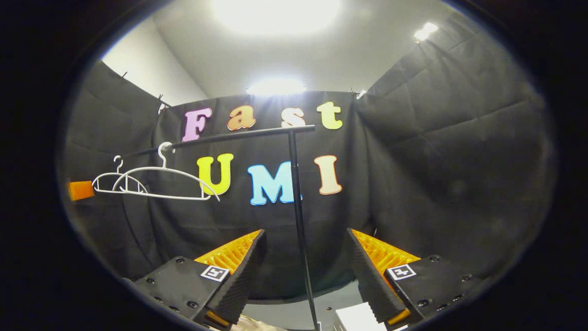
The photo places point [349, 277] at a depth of 85 cm.
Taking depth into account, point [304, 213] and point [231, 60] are 231 cm apart.
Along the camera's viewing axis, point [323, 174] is 100 cm out.
